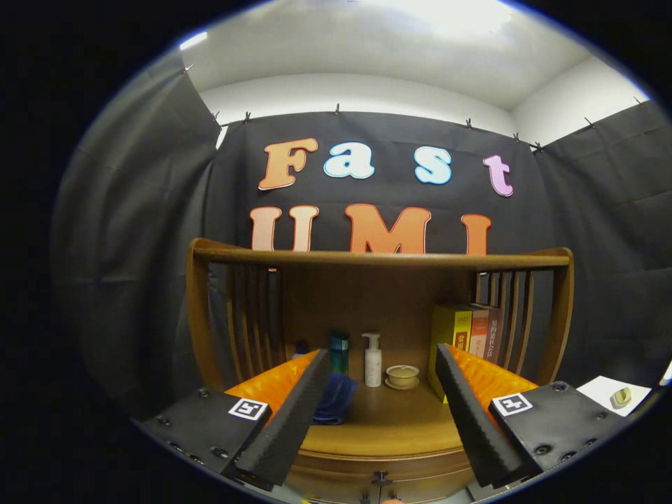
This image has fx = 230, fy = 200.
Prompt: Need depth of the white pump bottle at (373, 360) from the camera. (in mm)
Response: approximately 536 mm

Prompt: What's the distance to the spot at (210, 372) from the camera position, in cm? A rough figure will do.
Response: approximately 26 cm

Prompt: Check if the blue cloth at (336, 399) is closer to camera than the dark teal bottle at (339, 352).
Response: yes

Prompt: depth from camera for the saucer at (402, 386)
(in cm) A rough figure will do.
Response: approximately 48 cm

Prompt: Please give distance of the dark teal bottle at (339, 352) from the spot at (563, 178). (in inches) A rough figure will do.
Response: approximately 64 in

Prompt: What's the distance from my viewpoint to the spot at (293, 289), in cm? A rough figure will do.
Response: approximately 63 cm

